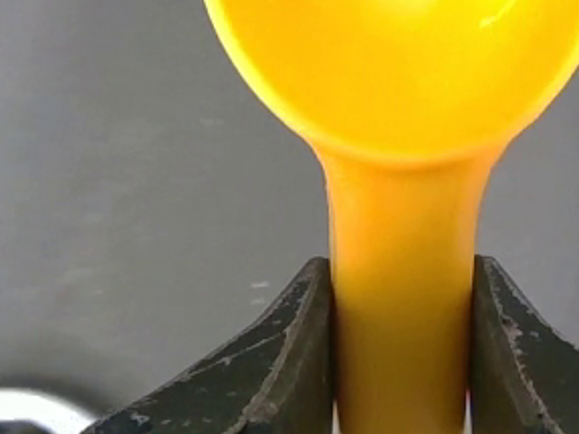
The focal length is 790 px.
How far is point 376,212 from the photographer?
115 mm

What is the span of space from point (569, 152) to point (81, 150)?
153mm

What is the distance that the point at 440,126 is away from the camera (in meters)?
0.109

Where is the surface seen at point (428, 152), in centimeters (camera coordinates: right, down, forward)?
(1.9, -0.9, 10.9)

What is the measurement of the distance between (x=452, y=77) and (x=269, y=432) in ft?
0.192

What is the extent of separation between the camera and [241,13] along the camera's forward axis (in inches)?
4.33

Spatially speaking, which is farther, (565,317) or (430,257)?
(565,317)

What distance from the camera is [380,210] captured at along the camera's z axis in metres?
0.115

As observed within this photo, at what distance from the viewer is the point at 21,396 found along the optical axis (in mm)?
261

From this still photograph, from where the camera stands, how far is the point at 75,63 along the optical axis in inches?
9.84

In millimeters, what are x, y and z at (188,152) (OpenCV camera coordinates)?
(-30, -20, 252)

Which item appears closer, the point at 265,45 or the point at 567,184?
the point at 265,45

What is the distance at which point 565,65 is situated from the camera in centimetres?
10.7

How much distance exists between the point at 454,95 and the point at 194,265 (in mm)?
159

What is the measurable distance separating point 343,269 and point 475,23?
0.137 ft

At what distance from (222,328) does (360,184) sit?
0.154 meters

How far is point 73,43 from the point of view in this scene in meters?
0.249

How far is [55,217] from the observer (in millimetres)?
256

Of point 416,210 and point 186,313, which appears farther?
point 186,313

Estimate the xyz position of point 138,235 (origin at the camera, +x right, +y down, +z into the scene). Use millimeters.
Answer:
(-46, 5, 256)

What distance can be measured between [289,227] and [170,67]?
0.061m
